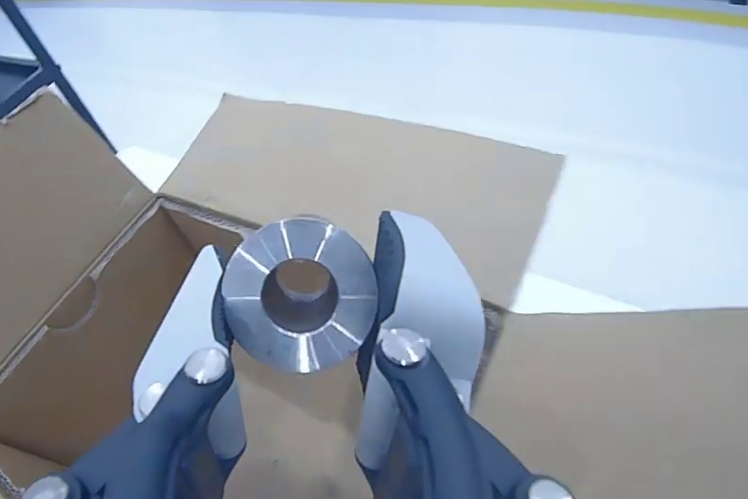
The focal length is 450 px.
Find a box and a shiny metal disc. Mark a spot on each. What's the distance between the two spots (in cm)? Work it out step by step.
Box: at (14, 292), depth: about 33.4 cm
Shiny metal disc: at (283, 262), depth: about 11.4 cm
Difference across the image: about 21.6 cm
Depth difference = 33.4 - 11.4 = 22.0 cm
Straight-line distance = sqrt(difference across the image^2 + depth difference^2) = sqrt(21.6^2 + 22.0^2) = 30.8 cm
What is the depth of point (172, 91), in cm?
203.5
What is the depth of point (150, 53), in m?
2.337
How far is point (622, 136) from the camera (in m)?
1.317
